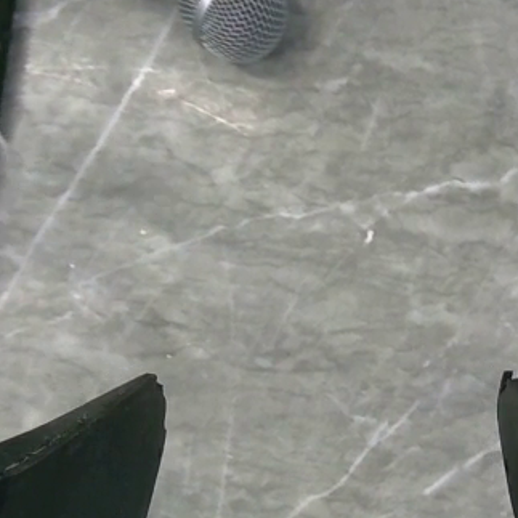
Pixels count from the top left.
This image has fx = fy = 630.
1. Robot, is the purple microphone under 52 cm from your finger tips?
[A] No
[B] Yes
B
